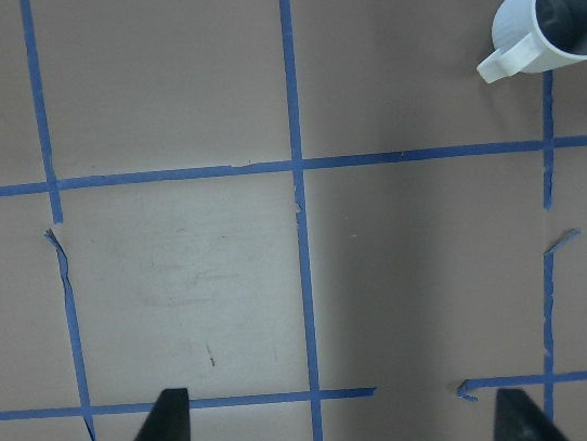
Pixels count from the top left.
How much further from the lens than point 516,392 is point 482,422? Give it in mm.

approx. 380mm

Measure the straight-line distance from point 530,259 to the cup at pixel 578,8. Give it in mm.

approx. 233mm

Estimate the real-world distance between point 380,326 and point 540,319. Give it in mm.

approx. 160mm

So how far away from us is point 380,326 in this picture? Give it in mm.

approx. 505mm

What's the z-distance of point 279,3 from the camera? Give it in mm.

approx. 460mm

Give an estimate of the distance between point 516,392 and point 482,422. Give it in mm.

approx. 434mm

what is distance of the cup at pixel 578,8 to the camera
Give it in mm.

approx. 441mm

